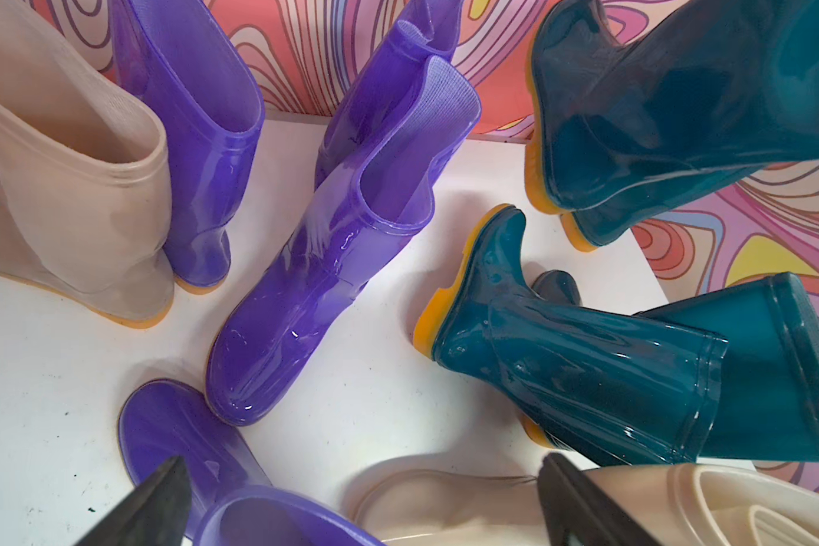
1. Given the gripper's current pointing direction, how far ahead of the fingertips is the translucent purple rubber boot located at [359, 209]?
0.157 m
